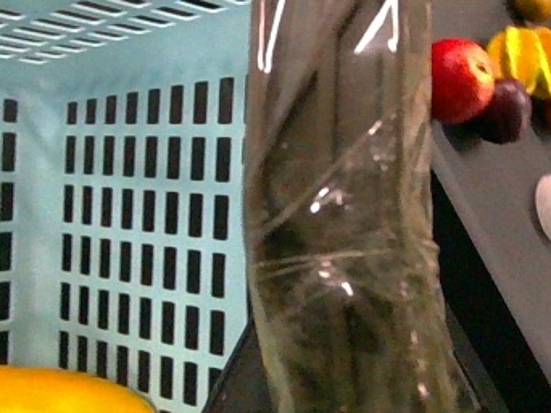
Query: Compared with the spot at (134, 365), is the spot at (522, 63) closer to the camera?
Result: No.
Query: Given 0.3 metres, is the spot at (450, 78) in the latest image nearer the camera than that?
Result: No.
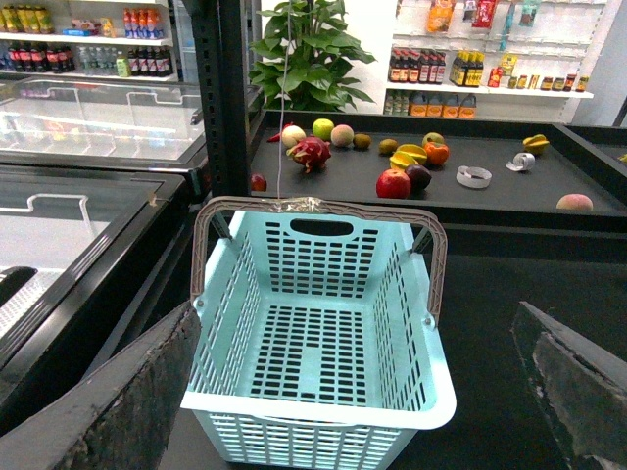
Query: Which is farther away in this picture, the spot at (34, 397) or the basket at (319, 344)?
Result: The basket at (319, 344).
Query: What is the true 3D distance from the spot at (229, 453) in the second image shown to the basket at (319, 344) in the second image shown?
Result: 0.245 metres.
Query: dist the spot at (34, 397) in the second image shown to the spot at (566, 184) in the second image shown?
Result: 1.458 metres.
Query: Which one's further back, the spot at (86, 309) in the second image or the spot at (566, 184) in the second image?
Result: The spot at (566, 184) in the second image.
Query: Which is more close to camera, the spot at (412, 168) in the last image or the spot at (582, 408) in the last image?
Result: The spot at (582, 408) in the last image.
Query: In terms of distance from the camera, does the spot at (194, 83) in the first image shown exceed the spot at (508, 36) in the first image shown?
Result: No.
